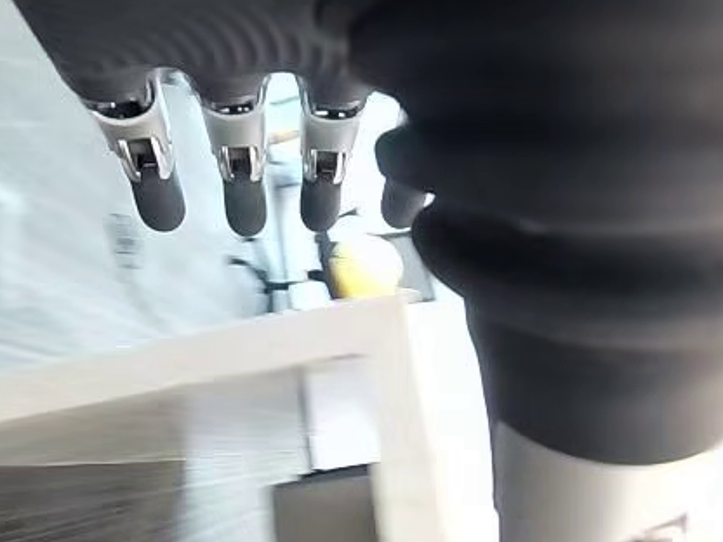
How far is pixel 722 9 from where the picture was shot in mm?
46

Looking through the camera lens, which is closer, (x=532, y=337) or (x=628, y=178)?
(x=628, y=178)

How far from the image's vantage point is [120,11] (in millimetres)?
69

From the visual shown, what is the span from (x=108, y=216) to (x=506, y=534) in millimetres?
1306

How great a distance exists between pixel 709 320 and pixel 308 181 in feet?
0.44

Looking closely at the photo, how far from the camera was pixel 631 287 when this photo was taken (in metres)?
0.06

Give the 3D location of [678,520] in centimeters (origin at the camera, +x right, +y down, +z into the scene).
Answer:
(5.3, 4.2, 9.1)

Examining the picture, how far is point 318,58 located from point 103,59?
0.04 metres

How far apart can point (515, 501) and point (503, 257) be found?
0.05 meters

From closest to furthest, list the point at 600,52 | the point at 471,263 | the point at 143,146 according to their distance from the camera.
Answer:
the point at 600,52, the point at 471,263, the point at 143,146

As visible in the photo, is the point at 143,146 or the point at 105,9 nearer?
the point at 105,9

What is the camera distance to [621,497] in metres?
0.09

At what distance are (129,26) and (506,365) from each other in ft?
0.25

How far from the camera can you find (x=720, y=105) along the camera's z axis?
5.1 cm

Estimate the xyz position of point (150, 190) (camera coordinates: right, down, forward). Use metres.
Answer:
(-0.075, -0.029, 0.184)

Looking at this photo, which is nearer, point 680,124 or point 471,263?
point 680,124

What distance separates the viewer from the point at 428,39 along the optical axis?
0.189 feet

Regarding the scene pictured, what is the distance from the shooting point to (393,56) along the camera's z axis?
0.203ft

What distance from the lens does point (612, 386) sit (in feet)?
0.25

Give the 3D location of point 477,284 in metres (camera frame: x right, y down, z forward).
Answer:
(0.016, 0.002, 0.075)

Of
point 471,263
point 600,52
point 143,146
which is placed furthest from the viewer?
point 143,146

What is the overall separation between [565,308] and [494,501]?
6.0 cm

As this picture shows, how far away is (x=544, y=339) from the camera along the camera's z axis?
75 millimetres
